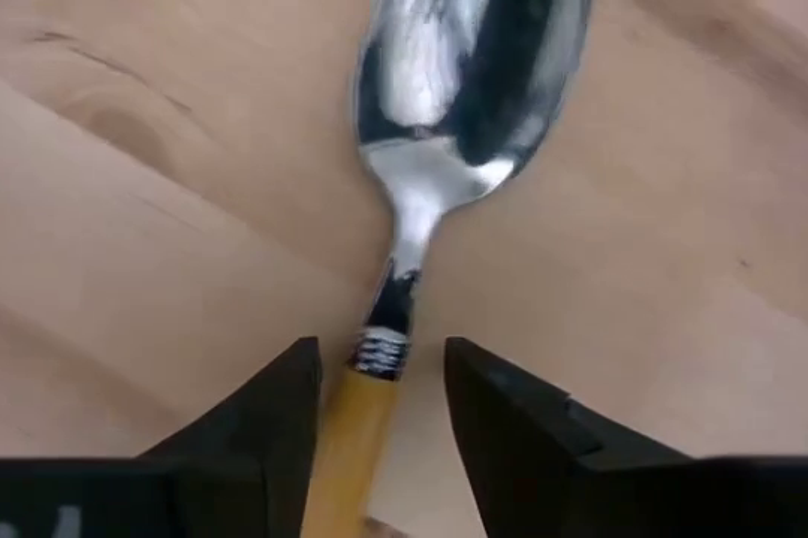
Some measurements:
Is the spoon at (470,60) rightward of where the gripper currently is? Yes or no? yes
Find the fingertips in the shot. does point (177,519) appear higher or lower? lower
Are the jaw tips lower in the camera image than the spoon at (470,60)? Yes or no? yes
